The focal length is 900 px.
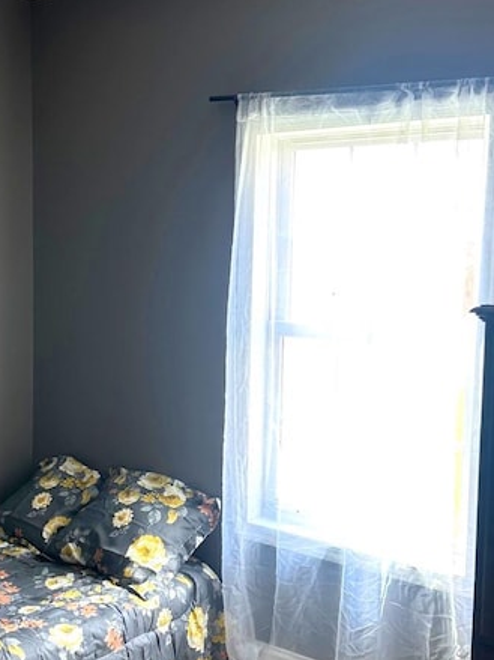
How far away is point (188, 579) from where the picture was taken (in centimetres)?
307

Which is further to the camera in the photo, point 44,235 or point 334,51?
point 44,235

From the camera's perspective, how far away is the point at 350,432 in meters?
2.82

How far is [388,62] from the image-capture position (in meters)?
2.78

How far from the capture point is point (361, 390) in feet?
9.17

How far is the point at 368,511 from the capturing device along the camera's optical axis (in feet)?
9.16

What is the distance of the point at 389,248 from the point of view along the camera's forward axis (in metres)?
2.74

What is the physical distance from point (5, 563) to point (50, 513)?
10.5 inches

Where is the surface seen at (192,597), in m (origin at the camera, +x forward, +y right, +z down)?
(3.05, -0.19, 0.91)

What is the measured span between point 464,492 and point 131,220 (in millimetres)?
1578

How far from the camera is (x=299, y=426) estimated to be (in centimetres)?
297

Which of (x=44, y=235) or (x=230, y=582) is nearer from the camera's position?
(x=230, y=582)

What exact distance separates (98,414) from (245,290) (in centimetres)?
91

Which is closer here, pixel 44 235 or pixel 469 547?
pixel 469 547

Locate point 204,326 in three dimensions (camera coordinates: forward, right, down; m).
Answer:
(3.23, -0.15, -0.01)

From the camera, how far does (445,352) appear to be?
2645mm

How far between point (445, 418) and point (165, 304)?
1.16m

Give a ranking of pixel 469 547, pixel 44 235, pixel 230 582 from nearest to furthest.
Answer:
pixel 469 547 < pixel 230 582 < pixel 44 235

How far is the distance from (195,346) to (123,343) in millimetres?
350

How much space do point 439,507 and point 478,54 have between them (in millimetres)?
1300

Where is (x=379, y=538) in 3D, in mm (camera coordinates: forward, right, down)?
(2769, 399, 637)

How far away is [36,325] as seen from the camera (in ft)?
12.3

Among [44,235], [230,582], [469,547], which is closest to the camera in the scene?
[469,547]
